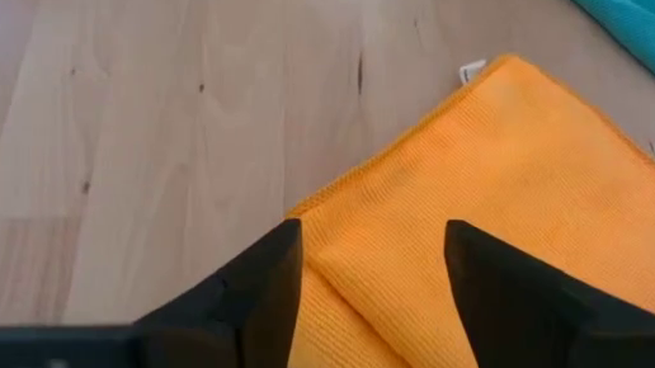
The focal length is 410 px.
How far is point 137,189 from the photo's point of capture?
0.665 ft

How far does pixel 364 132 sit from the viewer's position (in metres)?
0.221

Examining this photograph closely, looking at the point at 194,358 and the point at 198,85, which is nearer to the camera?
the point at 194,358

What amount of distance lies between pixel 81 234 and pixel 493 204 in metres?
0.193

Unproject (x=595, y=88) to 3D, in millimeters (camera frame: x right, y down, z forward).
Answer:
(161, -58, 241)

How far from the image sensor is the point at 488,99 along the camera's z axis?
0.218 m

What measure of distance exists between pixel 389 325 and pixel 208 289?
10.6 centimetres

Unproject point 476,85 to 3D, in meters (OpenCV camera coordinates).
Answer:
(0.081, -0.054, 0.221)

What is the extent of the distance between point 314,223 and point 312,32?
127 mm

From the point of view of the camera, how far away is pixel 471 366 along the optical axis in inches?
6.00

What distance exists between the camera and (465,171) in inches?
7.79

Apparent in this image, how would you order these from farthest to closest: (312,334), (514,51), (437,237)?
(514,51), (437,237), (312,334)

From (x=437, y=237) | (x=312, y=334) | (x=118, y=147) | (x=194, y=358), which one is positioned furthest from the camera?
(x=118, y=147)

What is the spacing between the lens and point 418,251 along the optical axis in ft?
0.571

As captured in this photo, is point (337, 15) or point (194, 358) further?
point (337, 15)

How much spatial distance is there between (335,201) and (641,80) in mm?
212

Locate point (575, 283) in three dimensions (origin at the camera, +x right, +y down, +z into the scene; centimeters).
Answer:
(4.3, 1.7, 7.0)

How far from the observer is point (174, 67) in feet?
0.748

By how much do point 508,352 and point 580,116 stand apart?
0.192m

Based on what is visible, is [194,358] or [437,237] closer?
[194,358]

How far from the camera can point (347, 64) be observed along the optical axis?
0.236 meters

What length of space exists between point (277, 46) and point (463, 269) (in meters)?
0.185

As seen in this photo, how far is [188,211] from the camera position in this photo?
20.0cm
